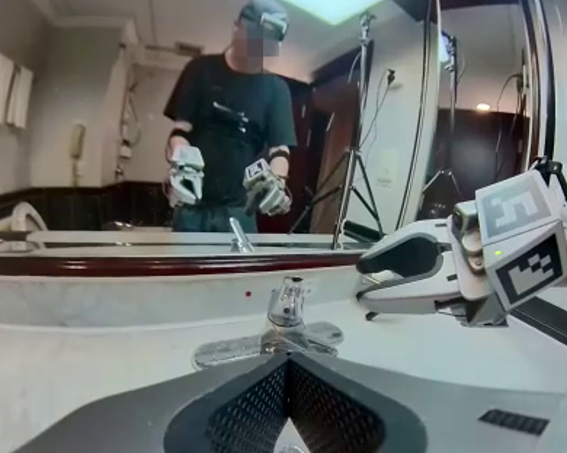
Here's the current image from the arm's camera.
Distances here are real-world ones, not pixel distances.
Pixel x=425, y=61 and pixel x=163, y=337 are 134.1 cm apart.
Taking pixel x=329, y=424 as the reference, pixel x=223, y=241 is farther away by 75.2 cm.
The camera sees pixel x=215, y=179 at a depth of 87.5 cm.
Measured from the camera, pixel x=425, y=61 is 76.9 cm away.
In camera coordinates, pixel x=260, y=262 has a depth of 38.5 cm.
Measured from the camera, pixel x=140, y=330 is 30.7 cm away.
